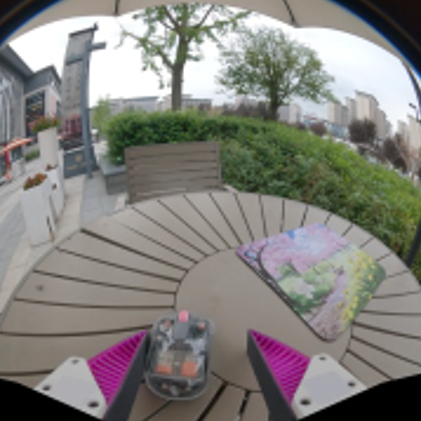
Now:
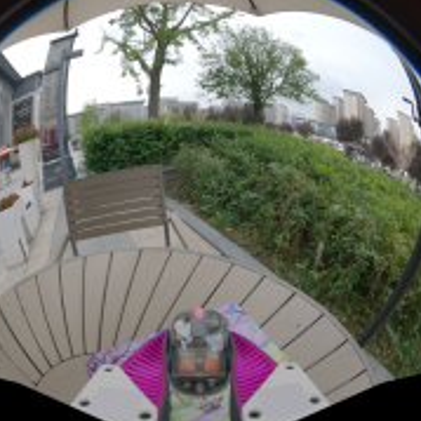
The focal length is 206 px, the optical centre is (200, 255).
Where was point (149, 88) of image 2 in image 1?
[171, 82]
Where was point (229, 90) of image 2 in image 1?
[248, 88]
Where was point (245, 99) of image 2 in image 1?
[262, 97]
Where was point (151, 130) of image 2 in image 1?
[178, 121]
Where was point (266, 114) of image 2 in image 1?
[281, 112]
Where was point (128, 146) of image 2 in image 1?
[156, 136]
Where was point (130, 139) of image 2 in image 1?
[158, 129]
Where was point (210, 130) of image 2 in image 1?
[233, 125]
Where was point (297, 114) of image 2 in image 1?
[311, 113]
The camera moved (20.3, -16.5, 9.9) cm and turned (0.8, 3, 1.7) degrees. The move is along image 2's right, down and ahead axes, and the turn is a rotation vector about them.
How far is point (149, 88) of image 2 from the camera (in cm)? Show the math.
In image 1: (171, 82)
Lens distortion: too large to triangulate
Depth by eye ≈ 356.3 cm
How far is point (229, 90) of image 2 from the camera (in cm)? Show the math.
In image 1: (248, 88)
Lens distortion: too large to triangulate
Depth by eye ≈ 430.3 cm
